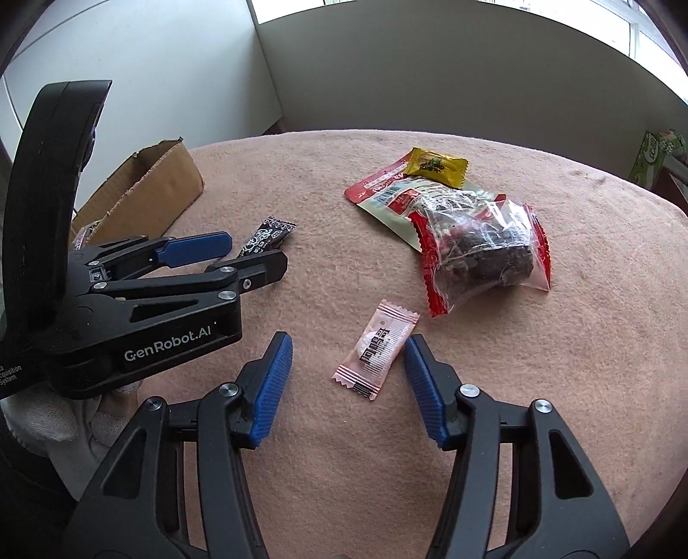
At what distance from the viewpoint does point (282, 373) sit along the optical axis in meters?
0.104

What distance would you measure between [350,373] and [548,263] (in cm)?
12.8

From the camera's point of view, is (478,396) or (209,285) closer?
(478,396)

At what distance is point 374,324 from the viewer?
0.130 m

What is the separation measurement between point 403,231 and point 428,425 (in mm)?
113

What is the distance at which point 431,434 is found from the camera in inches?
2.71

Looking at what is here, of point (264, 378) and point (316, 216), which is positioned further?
point (316, 216)

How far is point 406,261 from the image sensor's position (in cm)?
15.0

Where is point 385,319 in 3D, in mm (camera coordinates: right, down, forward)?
(20, 24, 131)

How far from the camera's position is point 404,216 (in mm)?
160

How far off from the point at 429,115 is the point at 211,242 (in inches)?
24.93

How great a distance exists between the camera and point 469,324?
121 millimetres

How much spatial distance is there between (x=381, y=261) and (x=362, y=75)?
0.615m

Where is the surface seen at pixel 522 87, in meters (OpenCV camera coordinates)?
(0.419, -0.437, 0.406)

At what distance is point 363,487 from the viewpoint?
8.4 centimetres

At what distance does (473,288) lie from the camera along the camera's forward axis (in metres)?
0.117

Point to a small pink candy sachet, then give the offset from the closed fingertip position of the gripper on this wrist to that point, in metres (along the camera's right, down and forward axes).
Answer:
(378,349), offset (0.014, 0.000, -0.008)

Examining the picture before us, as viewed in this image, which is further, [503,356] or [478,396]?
[503,356]
